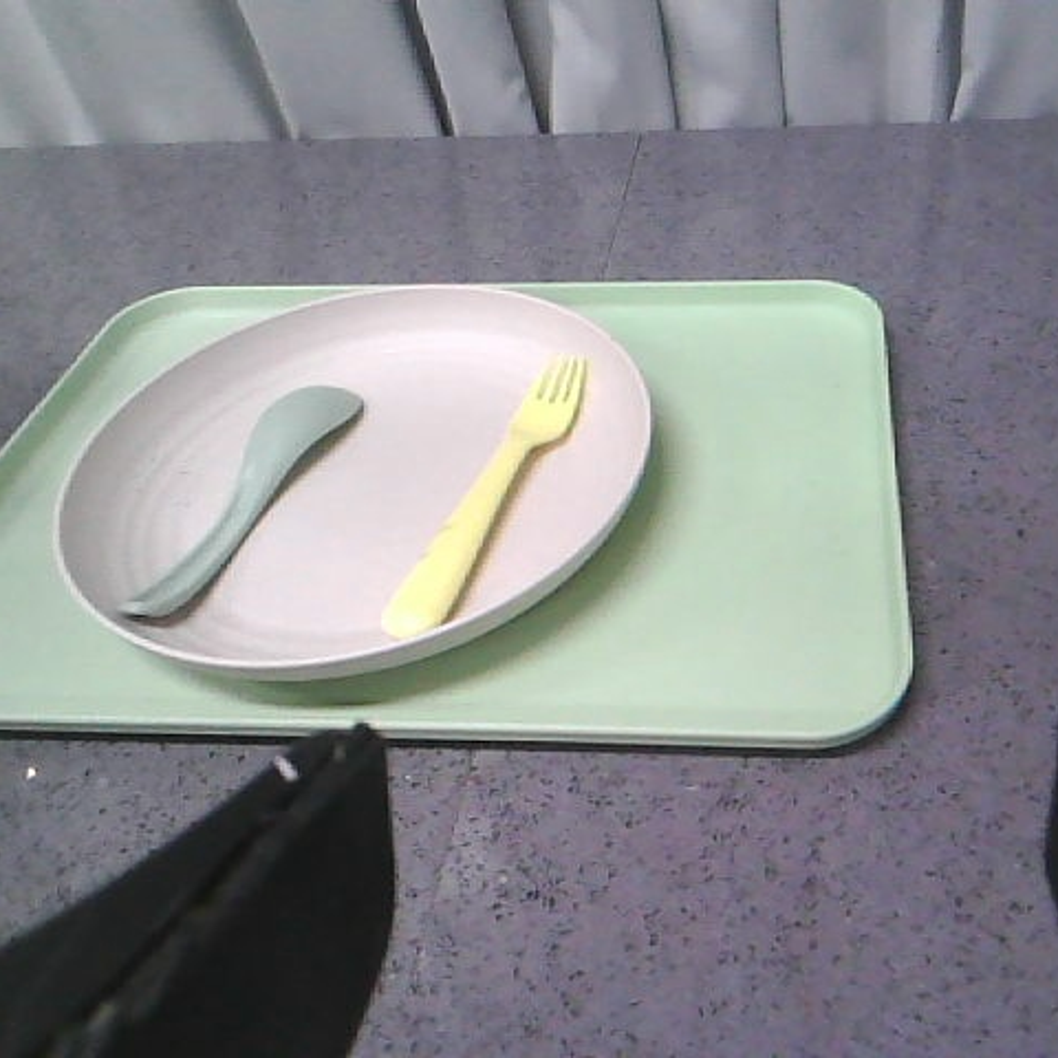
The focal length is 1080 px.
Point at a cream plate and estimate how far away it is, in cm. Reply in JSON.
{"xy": [441, 362], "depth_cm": 49.9}
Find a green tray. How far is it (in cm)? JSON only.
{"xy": [739, 611], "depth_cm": 38.6}
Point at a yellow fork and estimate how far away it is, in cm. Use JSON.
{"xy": [545, 417], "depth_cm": 46.4}
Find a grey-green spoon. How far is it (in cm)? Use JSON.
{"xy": [298, 419], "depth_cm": 45.8}
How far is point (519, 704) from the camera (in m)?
0.36
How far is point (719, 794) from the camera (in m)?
0.34
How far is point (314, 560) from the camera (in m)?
0.42
